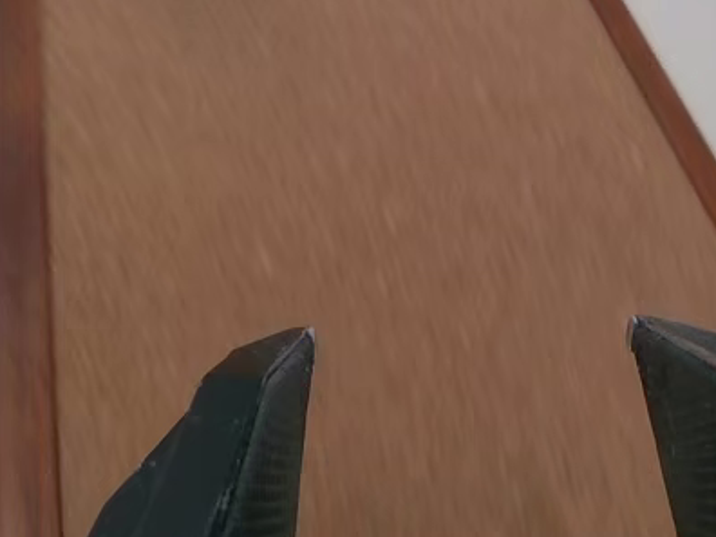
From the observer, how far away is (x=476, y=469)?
225 mm

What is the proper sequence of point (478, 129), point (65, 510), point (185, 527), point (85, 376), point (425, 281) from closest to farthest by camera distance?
point (185, 527) → point (65, 510) → point (85, 376) → point (425, 281) → point (478, 129)

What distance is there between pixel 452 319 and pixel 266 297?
2.57 inches

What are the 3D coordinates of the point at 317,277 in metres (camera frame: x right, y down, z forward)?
(-0.014, 0.003, 0.251)

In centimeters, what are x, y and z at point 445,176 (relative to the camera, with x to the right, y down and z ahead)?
(3.5, -3.7, 28.3)

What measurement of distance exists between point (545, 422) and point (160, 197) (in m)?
0.15

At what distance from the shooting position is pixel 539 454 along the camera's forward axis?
0.23m

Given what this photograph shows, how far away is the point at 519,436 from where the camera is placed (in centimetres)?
23.2

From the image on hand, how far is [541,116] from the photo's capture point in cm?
30.9

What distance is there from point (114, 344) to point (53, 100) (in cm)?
10.4

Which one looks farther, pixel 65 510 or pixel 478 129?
pixel 478 129

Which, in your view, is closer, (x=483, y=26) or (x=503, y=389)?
(x=503, y=389)

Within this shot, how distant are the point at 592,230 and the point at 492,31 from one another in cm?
11.3

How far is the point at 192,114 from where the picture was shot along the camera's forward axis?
278mm

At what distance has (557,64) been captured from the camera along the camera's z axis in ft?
1.08

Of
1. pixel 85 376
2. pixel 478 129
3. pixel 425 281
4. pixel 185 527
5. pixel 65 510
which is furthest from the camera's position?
pixel 478 129

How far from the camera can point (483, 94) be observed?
310mm

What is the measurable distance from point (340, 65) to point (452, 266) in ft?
0.34

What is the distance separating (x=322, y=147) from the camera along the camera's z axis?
281mm

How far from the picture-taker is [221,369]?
3.23 inches

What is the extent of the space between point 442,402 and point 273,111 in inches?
5.23

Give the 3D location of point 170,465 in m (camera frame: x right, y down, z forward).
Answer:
(-0.018, 0.019, 0.068)

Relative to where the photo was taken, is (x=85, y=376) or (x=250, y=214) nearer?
(x=85, y=376)
